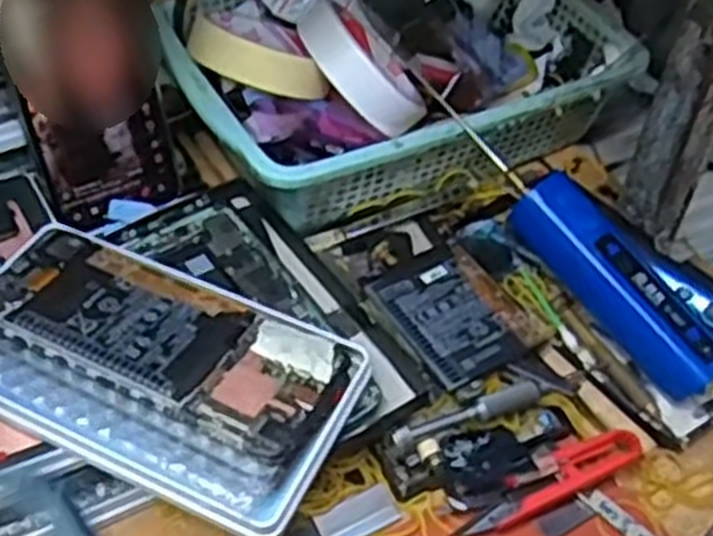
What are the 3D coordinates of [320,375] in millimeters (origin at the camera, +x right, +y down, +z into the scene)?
(-15, 46, 410)

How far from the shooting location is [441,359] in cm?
48.0

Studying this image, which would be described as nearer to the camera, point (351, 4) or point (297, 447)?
point (297, 447)

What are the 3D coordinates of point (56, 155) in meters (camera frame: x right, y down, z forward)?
(-0.160, -0.060, 0.504)

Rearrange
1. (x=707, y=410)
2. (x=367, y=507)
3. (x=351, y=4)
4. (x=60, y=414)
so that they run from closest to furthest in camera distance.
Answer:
1. (x=60, y=414)
2. (x=367, y=507)
3. (x=707, y=410)
4. (x=351, y=4)

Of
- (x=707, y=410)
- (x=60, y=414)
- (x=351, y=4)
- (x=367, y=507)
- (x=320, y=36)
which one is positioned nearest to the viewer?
(x=60, y=414)

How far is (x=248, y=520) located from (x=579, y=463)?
16.8 centimetres

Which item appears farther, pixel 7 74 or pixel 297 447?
pixel 7 74

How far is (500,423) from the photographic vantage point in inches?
18.58

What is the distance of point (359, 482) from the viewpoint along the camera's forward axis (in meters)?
0.449

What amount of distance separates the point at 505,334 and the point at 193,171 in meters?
0.211

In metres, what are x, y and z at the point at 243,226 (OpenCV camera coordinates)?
(-0.059, -0.022, 0.493)

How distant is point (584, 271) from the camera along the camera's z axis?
0.494 m

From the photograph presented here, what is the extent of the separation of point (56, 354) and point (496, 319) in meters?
0.223

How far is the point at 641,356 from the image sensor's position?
49.3 cm

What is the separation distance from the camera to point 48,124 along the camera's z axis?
1.626 feet

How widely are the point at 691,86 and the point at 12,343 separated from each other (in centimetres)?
34.9

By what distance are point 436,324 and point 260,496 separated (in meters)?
0.156

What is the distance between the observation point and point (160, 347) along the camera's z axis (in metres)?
0.407

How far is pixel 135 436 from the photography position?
0.385 m

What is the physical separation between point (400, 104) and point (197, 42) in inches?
4.78

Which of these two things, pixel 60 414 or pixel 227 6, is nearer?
pixel 60 414

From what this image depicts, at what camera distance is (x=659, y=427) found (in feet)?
1.538
